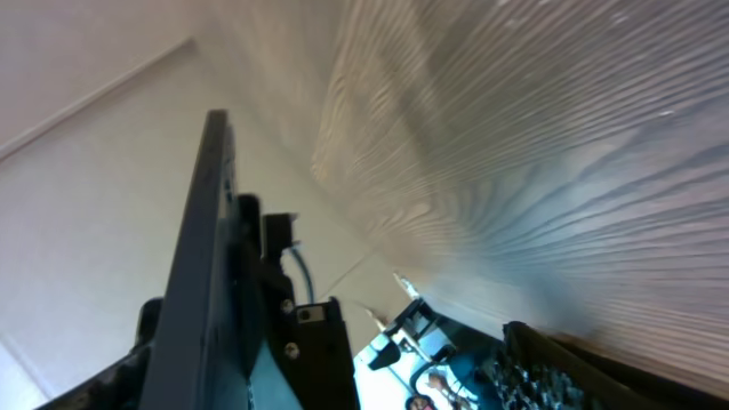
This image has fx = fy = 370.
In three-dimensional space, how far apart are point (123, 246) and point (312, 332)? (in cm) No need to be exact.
Roughly 75 centimetres in a straight line.
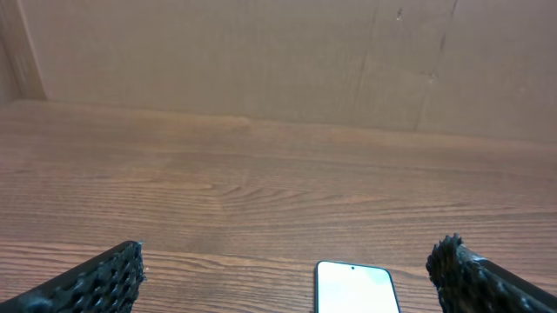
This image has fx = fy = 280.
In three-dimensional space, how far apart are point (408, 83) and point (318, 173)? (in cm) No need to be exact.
Roughly 31 centimetres in a straight line.
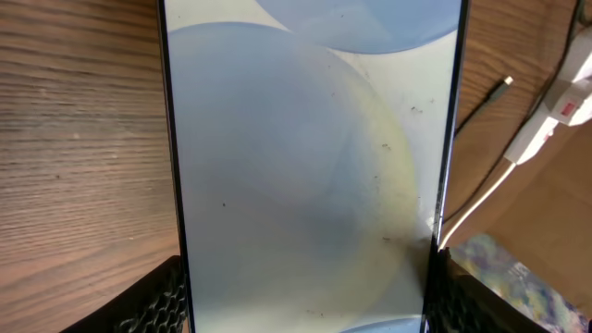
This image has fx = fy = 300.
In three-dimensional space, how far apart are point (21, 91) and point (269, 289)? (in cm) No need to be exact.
Roughly 12 centimetres in a straight line.
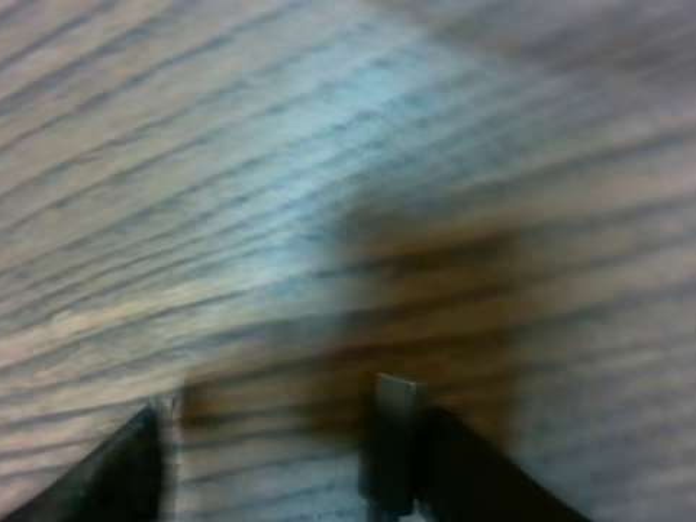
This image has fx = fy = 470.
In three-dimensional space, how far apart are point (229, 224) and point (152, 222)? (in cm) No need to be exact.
Roughly 2 centimetres in a straight line.
